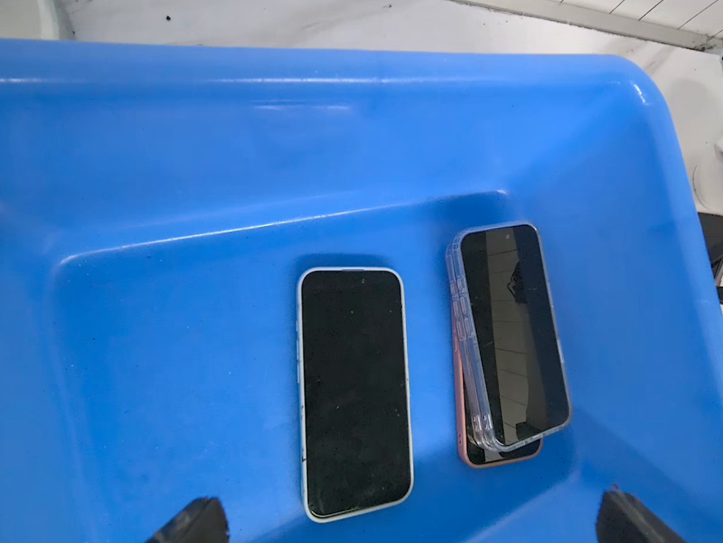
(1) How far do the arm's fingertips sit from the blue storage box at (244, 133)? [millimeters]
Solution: 154 mm
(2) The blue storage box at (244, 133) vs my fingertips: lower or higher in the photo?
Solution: higher
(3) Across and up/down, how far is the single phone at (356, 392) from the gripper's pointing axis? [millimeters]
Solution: 26 mm to the left, 94 mm down
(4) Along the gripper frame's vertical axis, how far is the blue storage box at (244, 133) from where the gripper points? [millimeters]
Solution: 65 mm up
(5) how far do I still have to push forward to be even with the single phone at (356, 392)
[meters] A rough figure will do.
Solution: 0.15 m
